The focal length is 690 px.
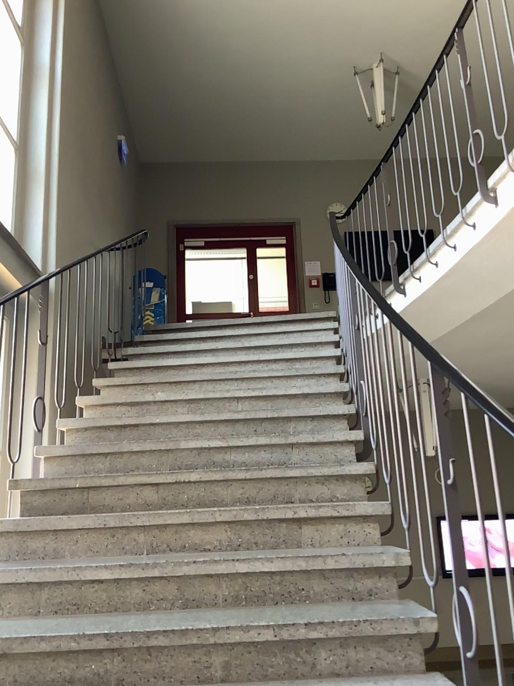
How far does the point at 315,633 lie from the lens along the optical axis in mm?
2052

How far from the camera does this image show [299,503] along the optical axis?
2.93 metres

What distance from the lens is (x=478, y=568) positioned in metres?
1.88

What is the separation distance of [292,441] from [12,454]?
4.41 ft

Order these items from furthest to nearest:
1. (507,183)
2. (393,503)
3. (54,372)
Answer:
(54,372) > (507,183) > (393,503)

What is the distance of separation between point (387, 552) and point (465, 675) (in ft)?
2.00

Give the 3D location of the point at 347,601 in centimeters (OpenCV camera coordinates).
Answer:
(30, 85, 231)

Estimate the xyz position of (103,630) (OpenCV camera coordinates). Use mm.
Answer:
(-450, 843, 2067)

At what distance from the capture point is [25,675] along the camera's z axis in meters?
2.02

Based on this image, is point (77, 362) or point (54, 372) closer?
point (54, 372)

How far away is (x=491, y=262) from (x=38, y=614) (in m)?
2.85

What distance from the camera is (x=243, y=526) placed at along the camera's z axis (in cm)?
272

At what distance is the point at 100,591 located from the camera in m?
2.37

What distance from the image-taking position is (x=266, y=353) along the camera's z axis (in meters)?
4.73

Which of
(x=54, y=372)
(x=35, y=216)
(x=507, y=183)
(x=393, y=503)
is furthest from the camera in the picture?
(x=35, y=216)

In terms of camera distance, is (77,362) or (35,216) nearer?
(77,362)

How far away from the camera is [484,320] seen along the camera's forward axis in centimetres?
467

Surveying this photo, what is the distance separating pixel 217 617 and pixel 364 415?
1536 mm

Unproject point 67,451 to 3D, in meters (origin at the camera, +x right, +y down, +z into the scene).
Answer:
(-0.97, 0.55, 3.57)

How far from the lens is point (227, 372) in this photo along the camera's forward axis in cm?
443

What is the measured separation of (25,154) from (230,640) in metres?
3.66

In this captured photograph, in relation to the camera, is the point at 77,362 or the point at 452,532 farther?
the point at 77,362

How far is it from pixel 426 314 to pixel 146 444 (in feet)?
7.25
